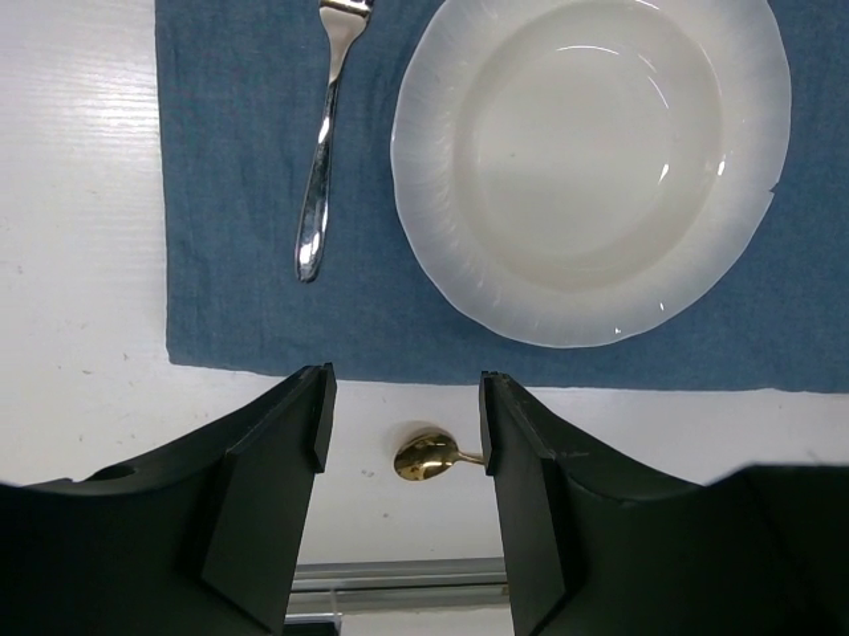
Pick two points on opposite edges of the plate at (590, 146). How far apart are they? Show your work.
Actual size: about 20.6 cm
Edges: (394, 174), (780, 174)
Size in pixels = 780 - 394 = 386 px
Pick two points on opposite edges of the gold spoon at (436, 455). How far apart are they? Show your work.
Actual size: about 3.0 cm
Edges: (430, 432), (441, 473)
Size in pixels = sqrt((441 - 430)^2 + (473 - 432)^2) = 42 px
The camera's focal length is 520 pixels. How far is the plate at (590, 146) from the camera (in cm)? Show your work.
Distance = focal length * actual size / size in pixels = 520 * 20.6 / 386 = 27.8 cm
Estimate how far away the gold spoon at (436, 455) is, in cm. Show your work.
Distance = focal length * actual size / size in pixels = 520 * 3.0 / 42 = 37.1 cm
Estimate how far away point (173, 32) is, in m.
0.250
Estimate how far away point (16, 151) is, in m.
0.267
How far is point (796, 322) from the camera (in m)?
0.348
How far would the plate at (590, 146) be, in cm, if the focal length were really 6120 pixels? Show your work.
Distance = focal length * actual size / size in pixels = 6120 * 20.6 / 386 = 326.6 cm
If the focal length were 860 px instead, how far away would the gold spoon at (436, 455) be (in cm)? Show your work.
Distance = focal length * actual size / size in pixels = 860 * 3.0 / 42 = 61.4 cm
